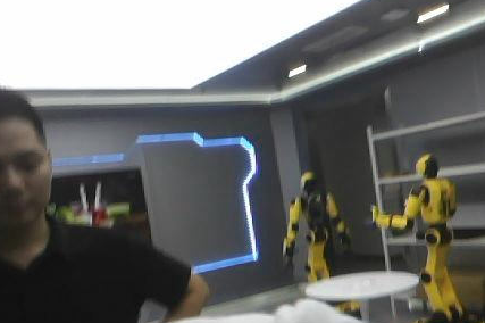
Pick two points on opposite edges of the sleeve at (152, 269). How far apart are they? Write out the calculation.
Actual span ~ 10.5 cm
Edge pixels: (138, 295), (163, 252)
Apparent span = sqrt((163 - 138)**2 + (295 - 252)**2) = 50 px
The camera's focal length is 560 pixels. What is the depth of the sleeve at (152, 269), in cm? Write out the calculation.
Depth = focal length * actual span / apparent span = 560 * 10.5 / 50 = 117.6 cm
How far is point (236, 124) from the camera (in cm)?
550.8
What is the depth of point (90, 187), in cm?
469.9
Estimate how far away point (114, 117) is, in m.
4.827
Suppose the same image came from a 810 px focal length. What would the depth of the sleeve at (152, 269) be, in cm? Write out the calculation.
Depth = focal length * actual span / apparent span = 810 * 10.5 / 50 = 170.1 cm
